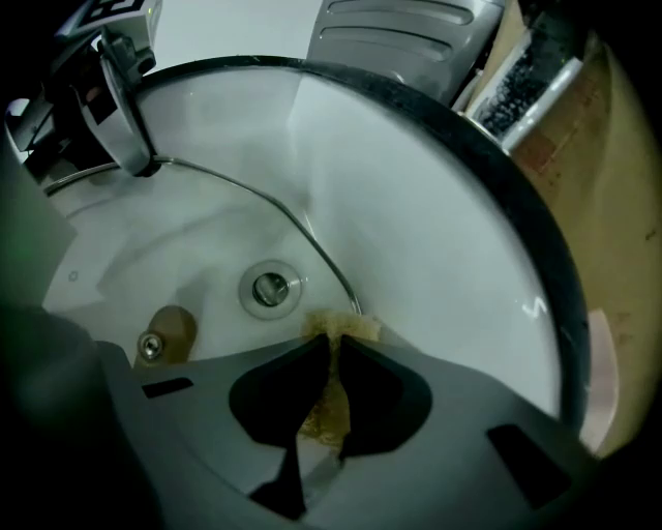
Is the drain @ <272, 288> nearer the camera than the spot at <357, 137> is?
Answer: no
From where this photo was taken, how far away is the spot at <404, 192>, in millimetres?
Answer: 85 millimetres
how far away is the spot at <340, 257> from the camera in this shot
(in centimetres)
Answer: 15.3 centimetres
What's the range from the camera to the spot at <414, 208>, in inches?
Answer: 3.3 inches
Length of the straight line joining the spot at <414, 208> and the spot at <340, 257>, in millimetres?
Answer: 85 millimetres
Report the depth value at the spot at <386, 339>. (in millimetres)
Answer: 127 millimetres
